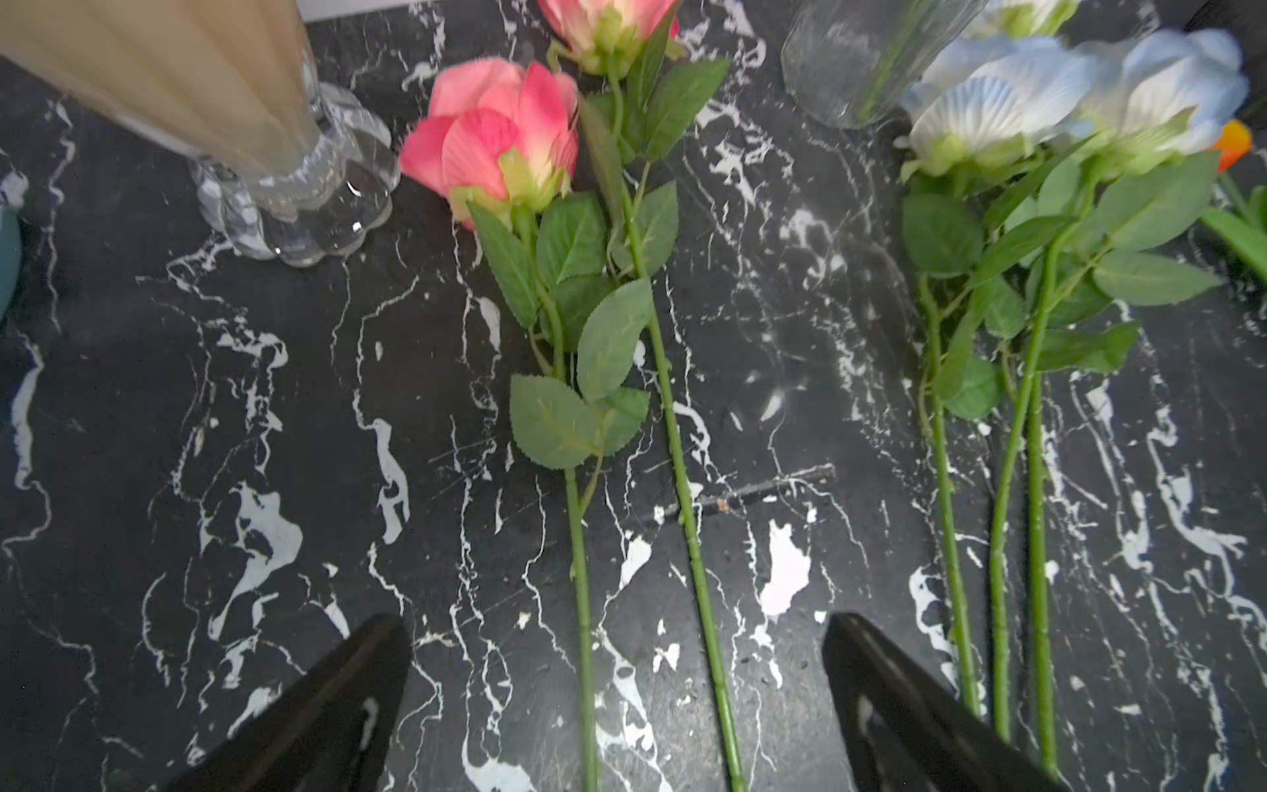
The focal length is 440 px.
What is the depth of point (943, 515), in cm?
22.3
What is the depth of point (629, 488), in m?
0.214
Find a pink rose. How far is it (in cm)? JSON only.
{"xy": [490, 150], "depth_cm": 19.5}
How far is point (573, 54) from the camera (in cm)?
23.8
